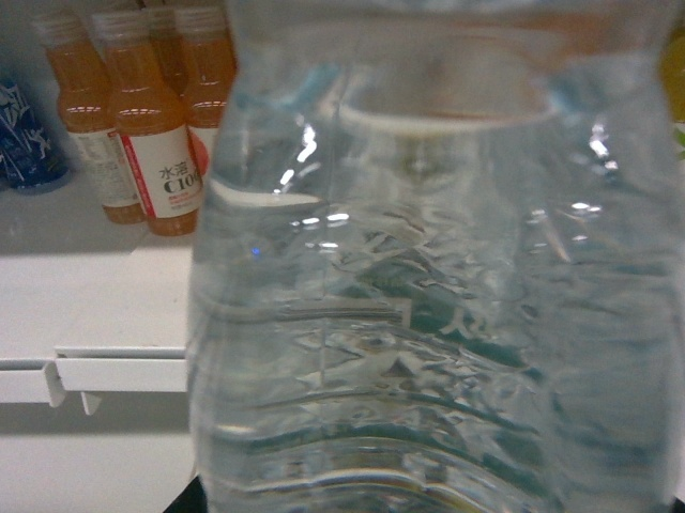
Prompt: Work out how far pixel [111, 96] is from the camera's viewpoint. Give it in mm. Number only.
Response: 377

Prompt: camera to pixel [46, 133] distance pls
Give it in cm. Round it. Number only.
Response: 54

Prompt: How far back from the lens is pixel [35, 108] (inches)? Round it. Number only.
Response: 21

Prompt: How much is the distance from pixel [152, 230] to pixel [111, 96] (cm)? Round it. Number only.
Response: 13

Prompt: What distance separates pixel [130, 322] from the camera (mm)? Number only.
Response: 336

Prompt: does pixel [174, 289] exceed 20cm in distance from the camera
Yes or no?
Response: Yes.

